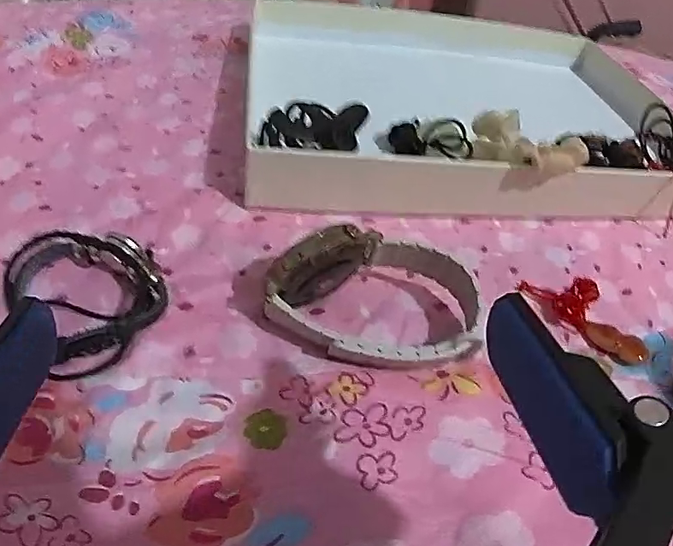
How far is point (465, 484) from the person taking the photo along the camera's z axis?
0.526 ft

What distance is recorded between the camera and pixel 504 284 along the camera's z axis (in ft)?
0.763

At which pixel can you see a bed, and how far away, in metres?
(115,166), 0.254 metres

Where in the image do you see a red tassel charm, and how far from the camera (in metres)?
[576,315], 0.214 metres

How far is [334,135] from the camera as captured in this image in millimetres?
254

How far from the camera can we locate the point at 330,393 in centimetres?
18.1

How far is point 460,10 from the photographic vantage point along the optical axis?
1.082 metres

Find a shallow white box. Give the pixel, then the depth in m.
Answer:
(483, 187), 0.252 m

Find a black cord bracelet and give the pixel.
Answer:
(90, 294)

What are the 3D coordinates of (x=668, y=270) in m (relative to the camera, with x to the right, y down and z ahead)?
(0.185, 0.009, 0.254)

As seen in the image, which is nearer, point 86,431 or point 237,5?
point 86,431

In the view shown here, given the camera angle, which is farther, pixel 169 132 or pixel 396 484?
pixel 169 132

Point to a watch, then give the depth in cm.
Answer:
[368, 298], 21.7 cm

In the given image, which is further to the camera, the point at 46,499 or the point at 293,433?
the point at 293,433

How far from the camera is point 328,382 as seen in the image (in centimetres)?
18.4

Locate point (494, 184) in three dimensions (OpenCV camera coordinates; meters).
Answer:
(0.078, -0.041, 0.251)

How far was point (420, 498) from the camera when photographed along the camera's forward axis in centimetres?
15.5

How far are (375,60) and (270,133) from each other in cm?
19.0

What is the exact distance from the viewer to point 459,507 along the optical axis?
6.07 inches

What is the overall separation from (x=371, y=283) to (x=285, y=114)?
9.3cm

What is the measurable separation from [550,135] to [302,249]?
0.816 feet

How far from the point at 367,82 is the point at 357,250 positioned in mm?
215
